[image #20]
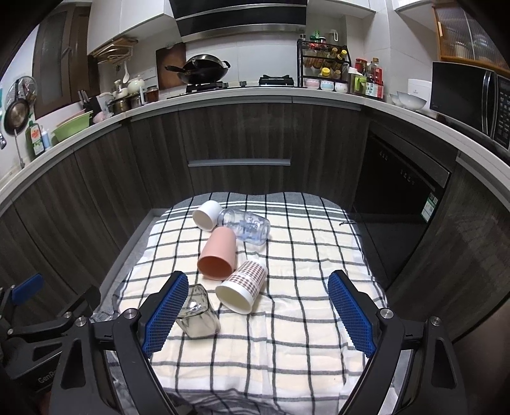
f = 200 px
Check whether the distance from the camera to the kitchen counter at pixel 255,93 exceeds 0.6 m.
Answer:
yes
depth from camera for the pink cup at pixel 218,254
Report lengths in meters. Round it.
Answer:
Looks like 0.37 m.
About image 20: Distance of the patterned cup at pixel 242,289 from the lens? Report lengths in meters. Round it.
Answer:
Roughly 0.31 m from the viewpoint.
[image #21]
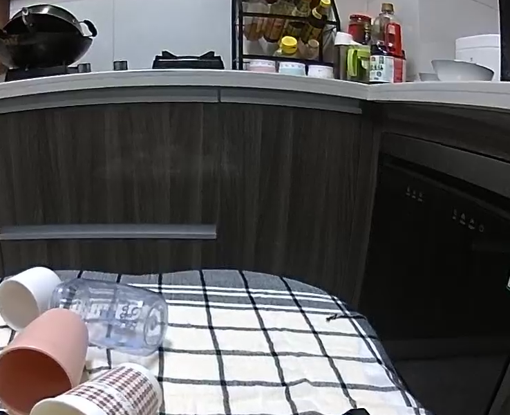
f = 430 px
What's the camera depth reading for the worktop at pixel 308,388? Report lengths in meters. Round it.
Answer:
That's 0.38 m.
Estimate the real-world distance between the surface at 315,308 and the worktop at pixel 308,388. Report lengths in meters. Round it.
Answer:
Approximately 0.18 m.
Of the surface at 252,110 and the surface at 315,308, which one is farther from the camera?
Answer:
The surface at 252,110 is more distant.
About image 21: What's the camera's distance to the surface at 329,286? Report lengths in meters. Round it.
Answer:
It's about 1.18 m away.
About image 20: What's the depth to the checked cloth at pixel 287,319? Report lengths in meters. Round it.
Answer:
Somewhere near 0.33 m.
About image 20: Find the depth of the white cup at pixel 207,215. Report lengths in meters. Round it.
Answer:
The white cup at pixel 207,215 sits about 0.49 m away.
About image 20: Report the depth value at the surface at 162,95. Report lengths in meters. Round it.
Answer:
It's roughly 1.27 m from the lens.
